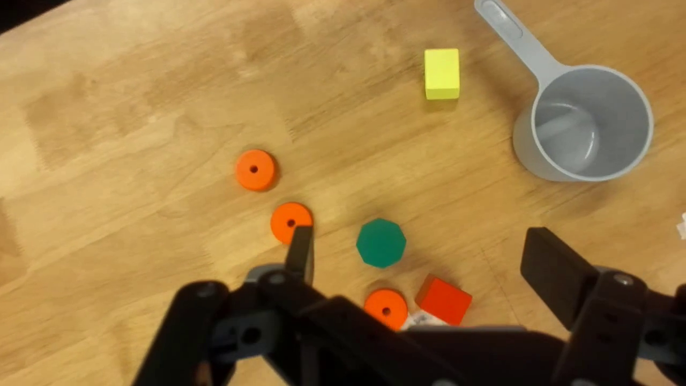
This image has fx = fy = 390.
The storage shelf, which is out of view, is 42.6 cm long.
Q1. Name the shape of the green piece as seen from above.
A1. Octagonal

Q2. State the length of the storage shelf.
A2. 42.6 cm

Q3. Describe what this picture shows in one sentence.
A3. A black gripper reaches over a wooden surface holding a grey cup with a handle, a yellow block, a red block, a green octagonal piece and three orange discs with holes in the middle.

Q4. What's the depth to the green block located at x=381, y=243, in millimeters? Number only.
A4. 304

Q5. How far is the point at x=15, y=297 from me, looking through this camera, in millimeters? Number only.
A5. 356

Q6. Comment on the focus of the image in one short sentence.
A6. The tabletop objects are fairly clear, while the gripper in the foreground is somewhat blurry.

Q7. Let me check the distance from the point at x=455, y=191 to the green block located at x=381, y=243. (in millimeters) Number only.
A7. 89

